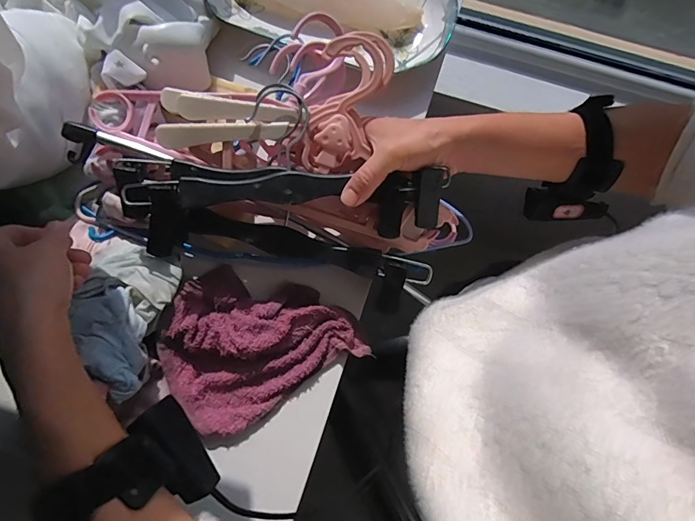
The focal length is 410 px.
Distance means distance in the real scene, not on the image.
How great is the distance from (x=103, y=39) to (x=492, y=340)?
44.7cm

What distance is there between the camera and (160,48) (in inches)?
15.90

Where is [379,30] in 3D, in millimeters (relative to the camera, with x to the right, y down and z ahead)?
(38, -273, 492)

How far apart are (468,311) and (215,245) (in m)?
0.26

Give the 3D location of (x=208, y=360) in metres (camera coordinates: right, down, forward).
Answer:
(-0.137, 0.099, 0.408)

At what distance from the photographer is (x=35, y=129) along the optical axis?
15.08 inches

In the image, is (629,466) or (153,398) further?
(153,398)

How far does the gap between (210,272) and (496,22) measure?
61.6 centimetres

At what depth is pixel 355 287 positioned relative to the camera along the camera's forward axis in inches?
17.09

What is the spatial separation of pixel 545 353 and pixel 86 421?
0.28 m

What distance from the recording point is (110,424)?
0.816 ft

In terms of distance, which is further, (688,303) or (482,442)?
(482,442)

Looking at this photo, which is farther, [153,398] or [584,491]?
[153,398]

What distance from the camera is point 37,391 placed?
233mm

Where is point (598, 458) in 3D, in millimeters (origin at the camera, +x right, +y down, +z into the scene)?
(107, 84, 176)

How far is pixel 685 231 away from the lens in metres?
0.22

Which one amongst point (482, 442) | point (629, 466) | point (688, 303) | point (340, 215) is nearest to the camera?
point (629, 466)

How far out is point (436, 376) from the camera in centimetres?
31.3

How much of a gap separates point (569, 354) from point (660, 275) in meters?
0.07

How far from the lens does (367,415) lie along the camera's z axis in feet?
2.11

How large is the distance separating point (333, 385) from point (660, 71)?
711mm

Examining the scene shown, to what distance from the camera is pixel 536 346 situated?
0.914ft

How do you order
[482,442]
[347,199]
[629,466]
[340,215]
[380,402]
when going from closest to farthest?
[629,466]
[482,442]
[347,199]
[340,215]
[380,402]
